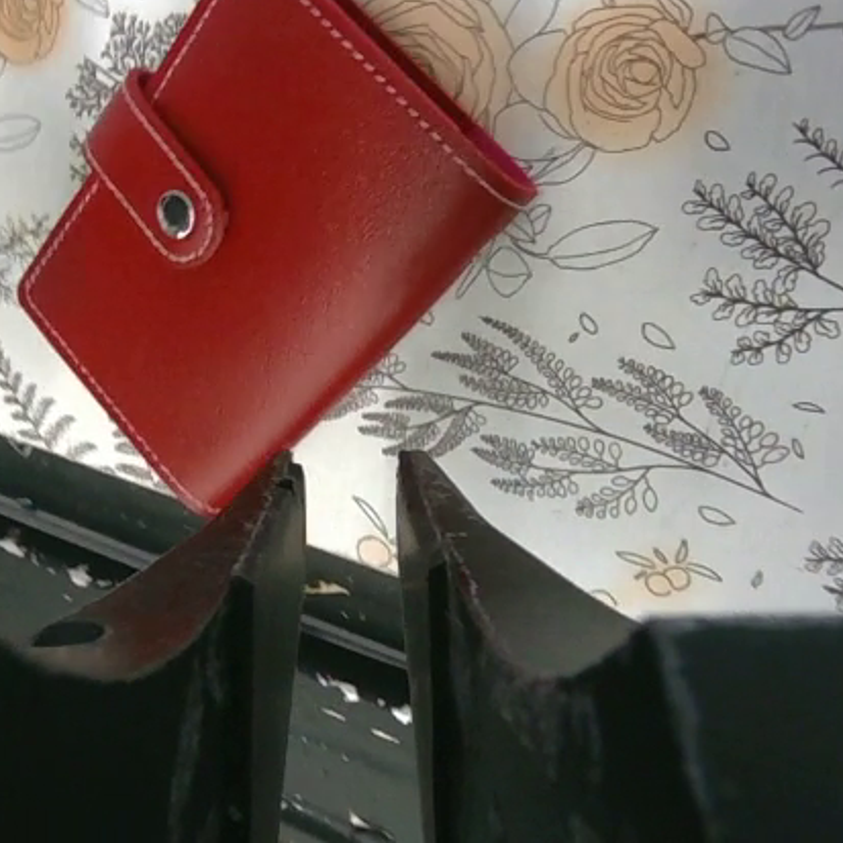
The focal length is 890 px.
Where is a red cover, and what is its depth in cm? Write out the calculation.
Location: (301, 190)
Edge pixels: (112, 101), (376, 357)
Size in the image = √((376 - 112)² + (357 - 101)²) = 368 px
True size ≈ 7.8 cm
Depth = focal length · true size / size in the image = 890 · 7.8 / 368 = 18.9 cm
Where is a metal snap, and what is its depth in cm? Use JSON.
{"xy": [176, 211], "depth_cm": 18.3}
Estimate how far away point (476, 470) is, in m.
0.190
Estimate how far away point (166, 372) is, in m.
0.198
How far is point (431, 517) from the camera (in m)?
0.109
